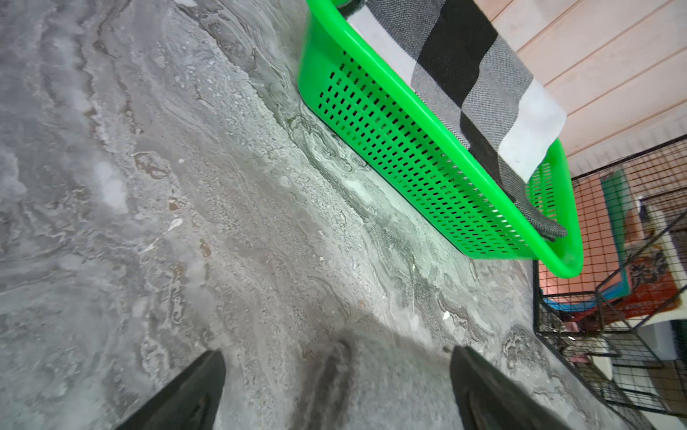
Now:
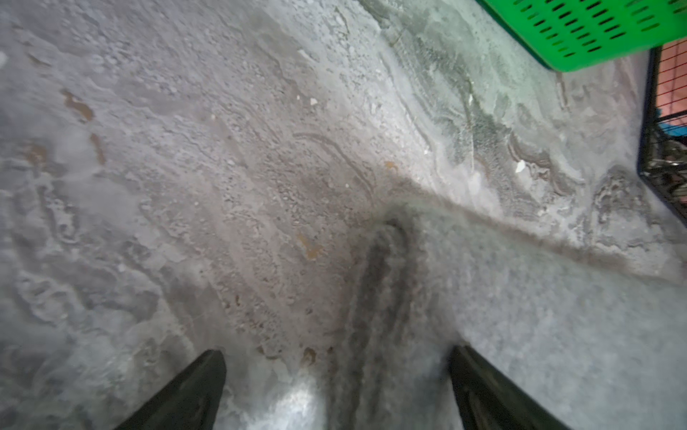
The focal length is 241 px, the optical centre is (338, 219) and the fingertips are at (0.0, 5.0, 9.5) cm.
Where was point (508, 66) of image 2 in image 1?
[438, 249]
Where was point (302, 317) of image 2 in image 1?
[290, 402]
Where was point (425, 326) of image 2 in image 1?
[356, 414]
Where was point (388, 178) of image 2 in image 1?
[358, 310]
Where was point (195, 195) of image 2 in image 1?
[247, 304]
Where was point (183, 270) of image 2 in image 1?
[228, 352]
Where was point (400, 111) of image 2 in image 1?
[370, 269]
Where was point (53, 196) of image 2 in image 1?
[177, 294]
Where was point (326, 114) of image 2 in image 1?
[327, 266]
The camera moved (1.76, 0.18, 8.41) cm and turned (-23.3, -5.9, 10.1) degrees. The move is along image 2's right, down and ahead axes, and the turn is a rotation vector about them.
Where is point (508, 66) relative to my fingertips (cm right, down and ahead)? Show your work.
In image 1: (438, 249)
Lens distortion: small, but non-square pixels can throw off triangulation
Depth ≈ 17.4 cm
Right of the camera ≈ 12.4 cm
Down from the camera ≈ -10.3 cm
Offset = (right, down, depth) - fingertips = (12.4, -10.3, 17.4) - (0.0, 5.0, 9.5) = (12.4, -15.3, 7.9) cm
If I closed now, would that point be between the fingertips? no
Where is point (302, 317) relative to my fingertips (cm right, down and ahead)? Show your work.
In image 1: (290, 402)
Lens distortion: small
Without the rotation = (290, 402) rotated by (23.3, 5.9, -10.1) degrees = (341, 280)
Shift in x = 341 - 302 = 39 px
Pixels from centre = 341 - 338 = 3 px
Depth = (focal length * move right - pixels from centre * move ahead) / shift = (241 * 1.76 - 3 * 8.41) / 39 = (424.16 - 25.23) / 39 = 398.93 / 39 = 10.2 cm
Right of the camera ≈ -1.5 cm
Down from the camera ≈ 3.9 cm
Offset = (right, down, depth) - fingertips = (-1.5, 3.9, 10.2) - (0.0, 5.0, 9.5) = (-1.5, -1.1, 0.7) cm
If I closed now, would that point be between the fingertips? maybe
